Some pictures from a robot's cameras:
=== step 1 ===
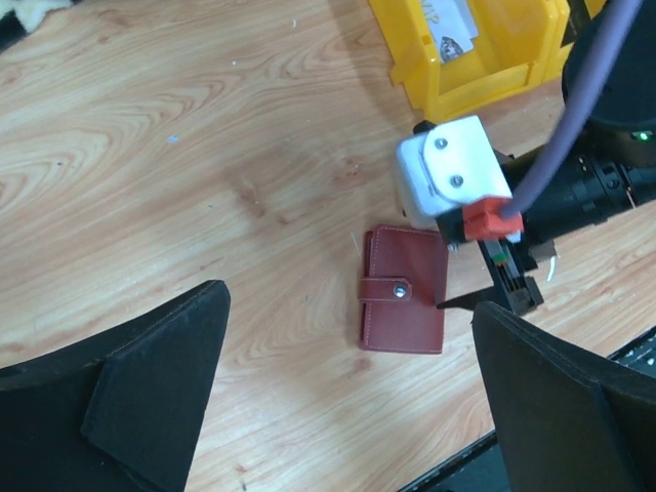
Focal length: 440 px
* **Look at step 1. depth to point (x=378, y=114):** 15.5 in
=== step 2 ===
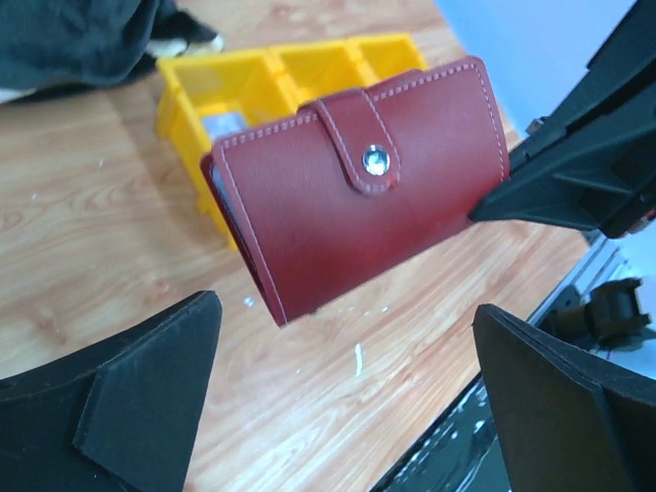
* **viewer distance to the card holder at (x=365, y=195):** 6.0 in
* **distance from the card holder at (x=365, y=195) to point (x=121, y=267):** 12.5 in
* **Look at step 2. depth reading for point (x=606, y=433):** 2.8 in
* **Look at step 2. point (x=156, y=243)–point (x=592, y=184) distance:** 14.3 in
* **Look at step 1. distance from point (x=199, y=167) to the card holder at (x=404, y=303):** 8.0 in
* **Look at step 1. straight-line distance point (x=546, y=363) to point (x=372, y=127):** 12.9 in
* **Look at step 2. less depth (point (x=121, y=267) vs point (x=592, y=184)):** point (x=592, y=184)
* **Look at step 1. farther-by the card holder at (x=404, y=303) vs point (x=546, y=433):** 10.8 in
